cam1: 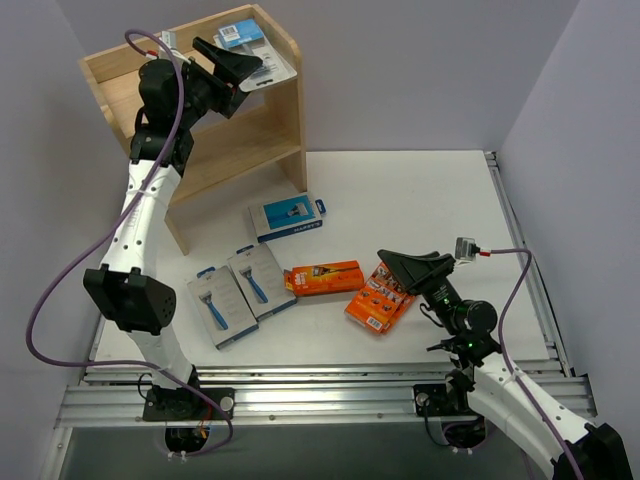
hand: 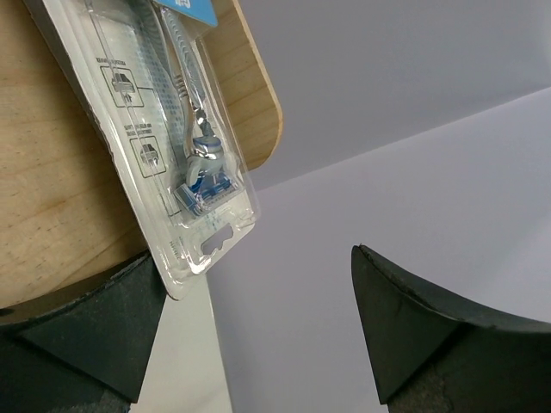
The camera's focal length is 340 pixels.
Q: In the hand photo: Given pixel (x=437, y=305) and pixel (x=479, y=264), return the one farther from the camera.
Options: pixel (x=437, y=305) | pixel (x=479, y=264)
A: pixel (x=479, y=264)
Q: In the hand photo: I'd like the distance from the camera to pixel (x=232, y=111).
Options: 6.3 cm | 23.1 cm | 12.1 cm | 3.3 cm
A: 23.1 cm
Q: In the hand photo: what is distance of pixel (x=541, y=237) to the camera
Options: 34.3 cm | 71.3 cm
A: 71.3 cm
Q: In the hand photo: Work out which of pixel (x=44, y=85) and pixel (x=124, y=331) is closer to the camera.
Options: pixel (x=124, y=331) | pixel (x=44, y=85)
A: pixel (x=124, y=331)
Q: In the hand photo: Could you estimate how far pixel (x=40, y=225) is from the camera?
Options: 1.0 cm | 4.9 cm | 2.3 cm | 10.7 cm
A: 10.7 cm
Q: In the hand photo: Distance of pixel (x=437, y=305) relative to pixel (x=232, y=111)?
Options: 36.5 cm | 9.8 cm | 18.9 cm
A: 18.9 cm
